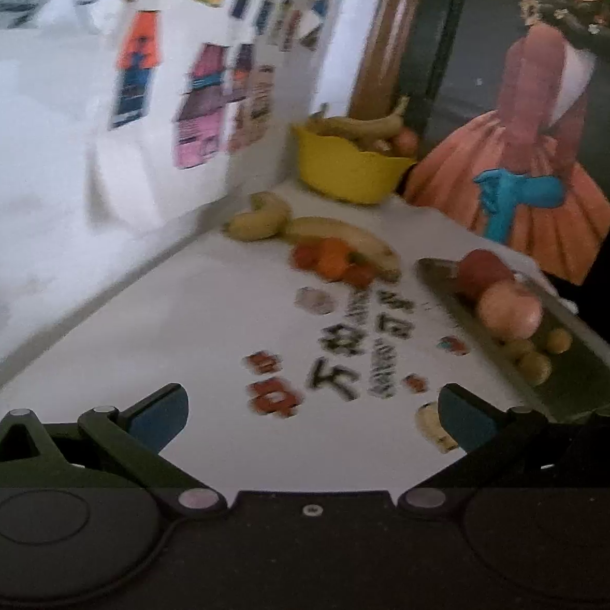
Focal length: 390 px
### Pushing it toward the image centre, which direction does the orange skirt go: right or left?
left

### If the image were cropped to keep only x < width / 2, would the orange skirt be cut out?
yes

